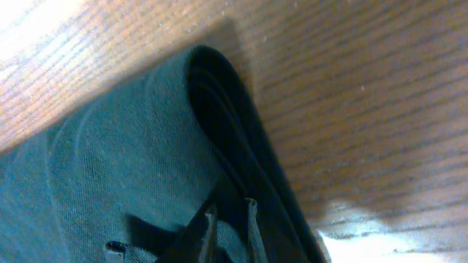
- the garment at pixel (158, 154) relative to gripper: left 3 centimetres, then up 2 centimetres, then forward 1 centimetre
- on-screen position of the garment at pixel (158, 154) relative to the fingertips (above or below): above
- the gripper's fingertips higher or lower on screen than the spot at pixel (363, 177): lower
